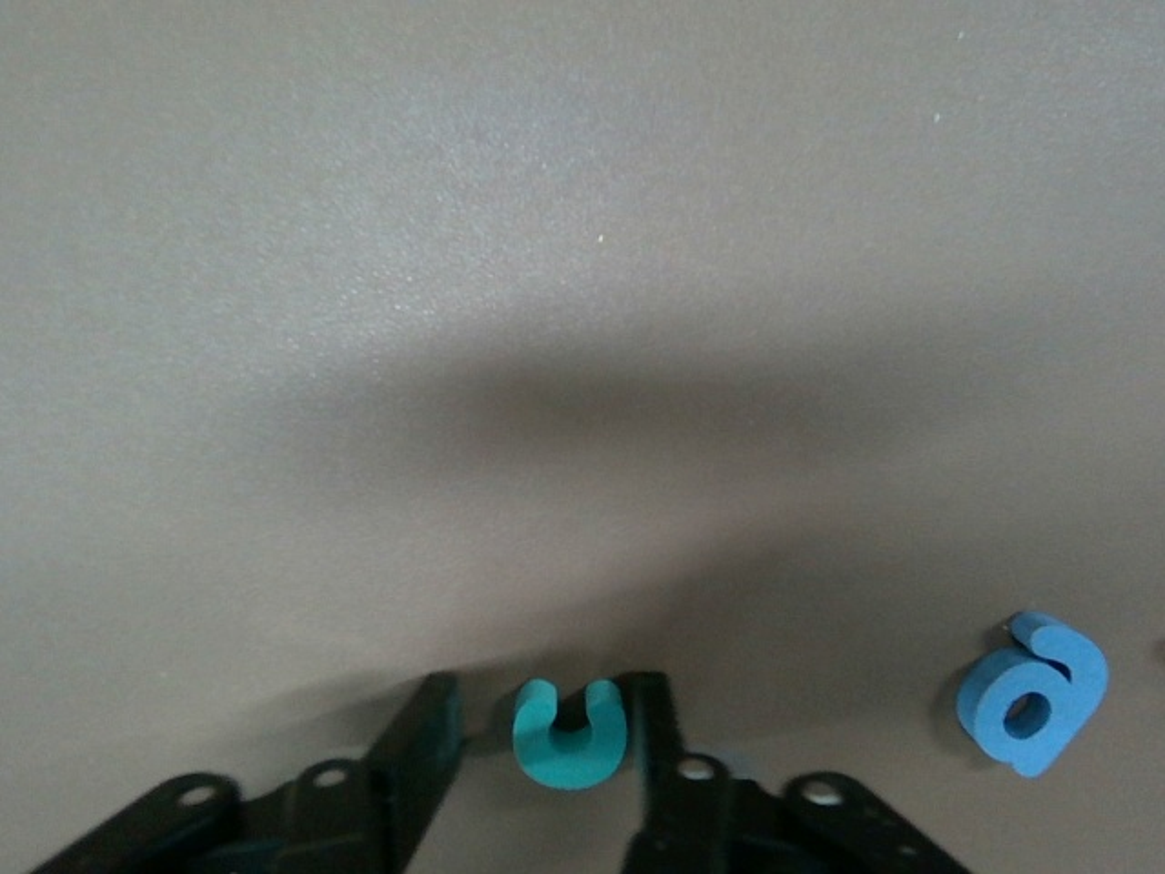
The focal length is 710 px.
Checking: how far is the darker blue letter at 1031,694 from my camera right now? 15.6 centimetres, roughly.
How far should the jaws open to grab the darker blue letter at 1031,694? My estimate is 3.3 centimetres.
